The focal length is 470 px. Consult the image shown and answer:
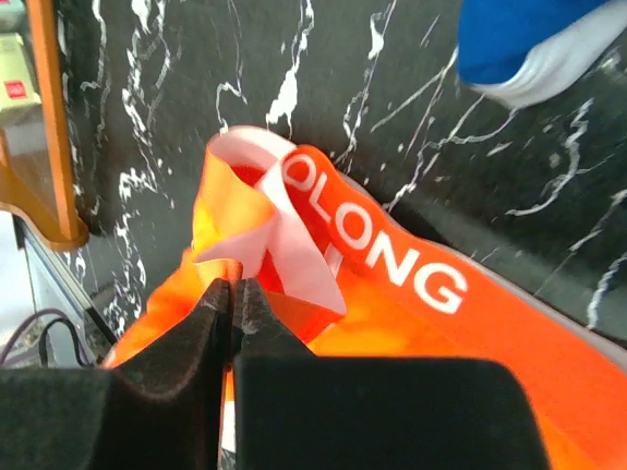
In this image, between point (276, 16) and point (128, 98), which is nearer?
point (276, 16)

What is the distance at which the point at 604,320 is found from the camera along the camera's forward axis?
0.151 metres

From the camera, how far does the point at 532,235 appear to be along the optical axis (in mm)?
156

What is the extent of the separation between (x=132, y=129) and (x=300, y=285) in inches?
7.59

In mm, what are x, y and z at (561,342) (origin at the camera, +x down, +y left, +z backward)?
(34, -78, -159)

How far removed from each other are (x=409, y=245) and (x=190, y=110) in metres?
0.148

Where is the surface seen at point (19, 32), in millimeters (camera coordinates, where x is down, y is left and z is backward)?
(-154, 222, -331)

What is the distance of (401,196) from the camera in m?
0.183

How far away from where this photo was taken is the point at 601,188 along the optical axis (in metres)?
0.139

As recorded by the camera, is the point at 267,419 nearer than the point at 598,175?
Yes

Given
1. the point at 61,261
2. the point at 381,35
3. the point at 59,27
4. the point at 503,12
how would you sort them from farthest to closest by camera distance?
the point at 61,261
the point at 59,27
the point at 381,35
the point at 503,12

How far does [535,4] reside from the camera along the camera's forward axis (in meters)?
0.113

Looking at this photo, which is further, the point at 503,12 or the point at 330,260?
the point at 330,260

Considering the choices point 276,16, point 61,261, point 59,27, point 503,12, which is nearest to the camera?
point 503,12

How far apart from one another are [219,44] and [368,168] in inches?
3.89

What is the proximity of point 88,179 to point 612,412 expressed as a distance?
0.384 m

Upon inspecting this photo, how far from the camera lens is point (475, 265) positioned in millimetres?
168

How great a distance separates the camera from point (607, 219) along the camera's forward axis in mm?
141

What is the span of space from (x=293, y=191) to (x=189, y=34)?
106mm

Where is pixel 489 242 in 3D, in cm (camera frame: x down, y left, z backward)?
(0.3, -5.8, -16.7)

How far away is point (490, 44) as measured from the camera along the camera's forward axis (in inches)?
4.96

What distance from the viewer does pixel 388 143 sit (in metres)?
0.179

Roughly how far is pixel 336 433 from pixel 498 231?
14.5 centimetres
